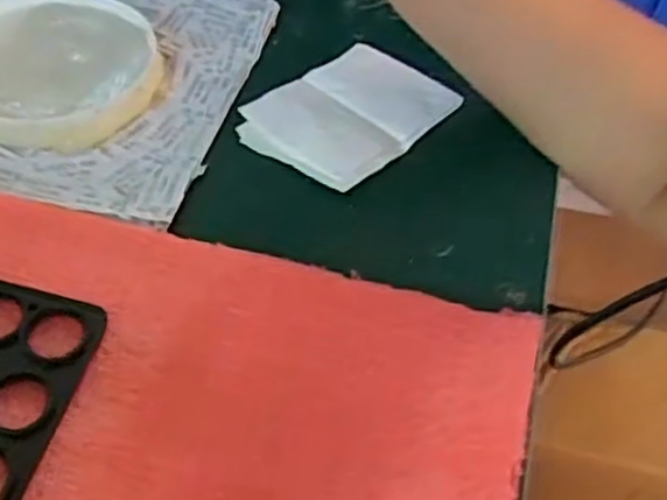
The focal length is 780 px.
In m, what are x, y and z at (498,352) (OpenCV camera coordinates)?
(0.060, 0.039, 0.312)

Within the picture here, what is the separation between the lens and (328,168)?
1.253 ft

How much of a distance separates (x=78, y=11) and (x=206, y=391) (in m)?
0.260

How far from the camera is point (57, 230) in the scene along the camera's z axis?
333 mm

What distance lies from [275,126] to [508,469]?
7.87 inches

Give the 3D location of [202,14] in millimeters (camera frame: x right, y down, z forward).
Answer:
(-79, -140, 459)

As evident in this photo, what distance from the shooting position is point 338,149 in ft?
1.280

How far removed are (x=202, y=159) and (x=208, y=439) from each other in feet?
0.521

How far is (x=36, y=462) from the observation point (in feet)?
0.867

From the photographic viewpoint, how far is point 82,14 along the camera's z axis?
1.429 ft

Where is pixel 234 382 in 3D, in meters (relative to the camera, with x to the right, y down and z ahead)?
(-0.039, 0.051, 0.296)

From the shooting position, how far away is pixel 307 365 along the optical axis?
0.303 metres

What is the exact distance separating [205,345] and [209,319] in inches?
0.48

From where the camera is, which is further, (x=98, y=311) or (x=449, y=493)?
(x=98, y=311)

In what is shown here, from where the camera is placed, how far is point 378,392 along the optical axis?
0.298 meters

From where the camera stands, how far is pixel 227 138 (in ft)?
1.298

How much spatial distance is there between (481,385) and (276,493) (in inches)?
3.42

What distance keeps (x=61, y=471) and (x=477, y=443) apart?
0.148 meters

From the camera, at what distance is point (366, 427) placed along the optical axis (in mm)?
288
